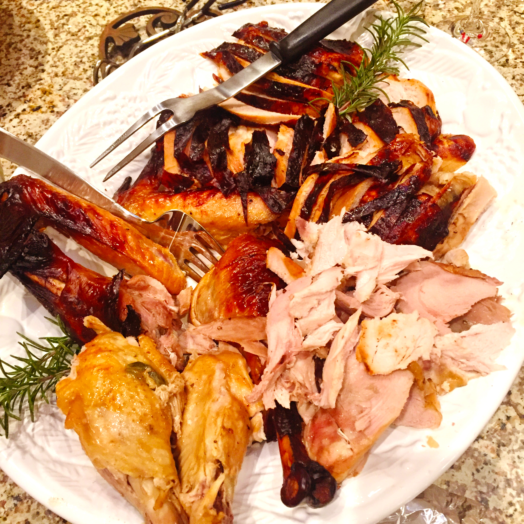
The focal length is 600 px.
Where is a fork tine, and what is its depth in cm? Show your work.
Position in the image: (131, 130)
Endpoints: (89, 166), (162, 104)
Apparent size = √((162 - 89)² + (166 - 104)²) = 96 px
Actual size ≈ 7.3 cm
Distance from the camera = focal length × actual size / apparent size = 600 × 7.3 / 96 = 45.6 cm
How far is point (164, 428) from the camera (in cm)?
34.6
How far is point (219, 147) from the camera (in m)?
0.448
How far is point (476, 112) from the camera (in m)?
0.450
